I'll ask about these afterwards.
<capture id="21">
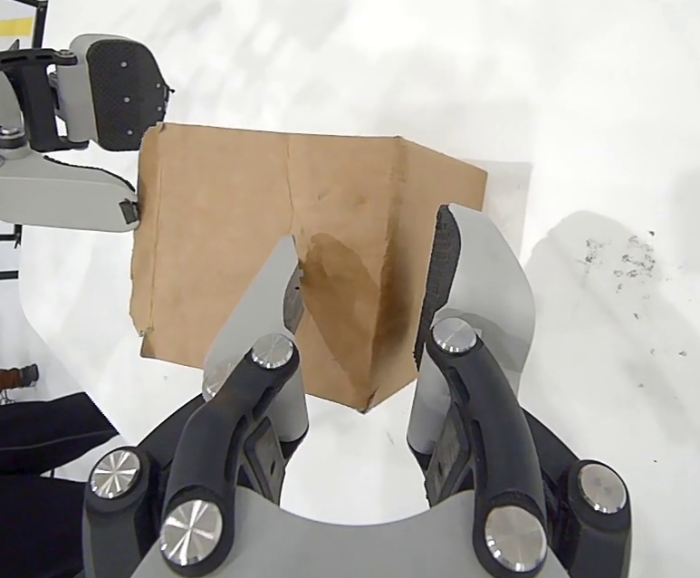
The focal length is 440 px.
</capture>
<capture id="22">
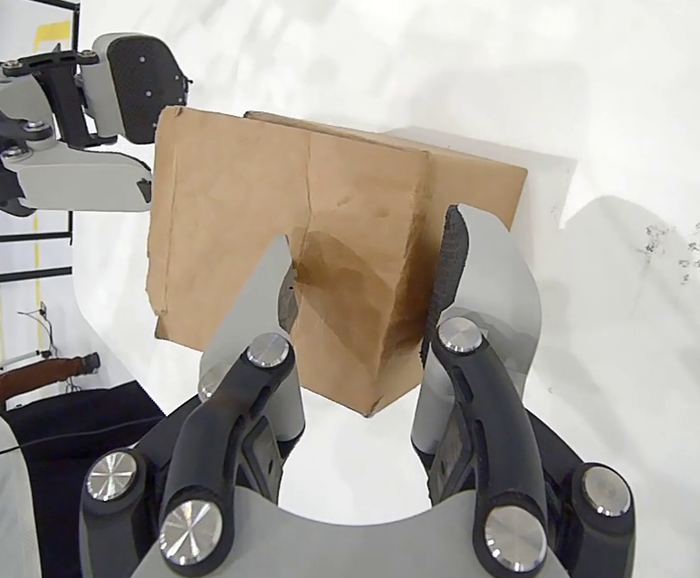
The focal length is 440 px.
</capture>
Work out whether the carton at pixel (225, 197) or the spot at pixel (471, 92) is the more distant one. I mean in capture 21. the spot at pixel (471, 92)
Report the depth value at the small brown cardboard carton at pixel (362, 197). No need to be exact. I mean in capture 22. about 115 millimeters
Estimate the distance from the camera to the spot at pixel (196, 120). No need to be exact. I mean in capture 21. about 297 millimeters
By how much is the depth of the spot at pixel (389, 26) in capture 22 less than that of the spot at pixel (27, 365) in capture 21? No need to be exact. 2204 millimeters
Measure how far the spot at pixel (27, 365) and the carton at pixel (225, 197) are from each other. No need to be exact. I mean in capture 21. about 2869 millimeters
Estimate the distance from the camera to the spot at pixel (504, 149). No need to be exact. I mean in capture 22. about 170 millimeters
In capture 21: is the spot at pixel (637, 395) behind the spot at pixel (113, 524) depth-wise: yes
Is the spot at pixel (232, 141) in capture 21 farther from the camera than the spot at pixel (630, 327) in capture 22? no
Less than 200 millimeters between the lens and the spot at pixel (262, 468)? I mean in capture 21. yes
